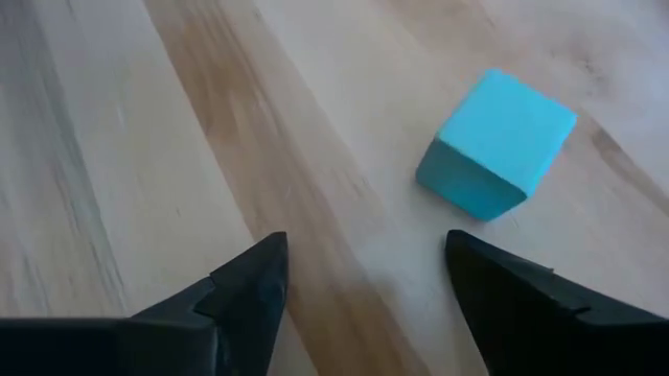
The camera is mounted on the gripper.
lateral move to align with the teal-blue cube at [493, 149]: 2.9cm right
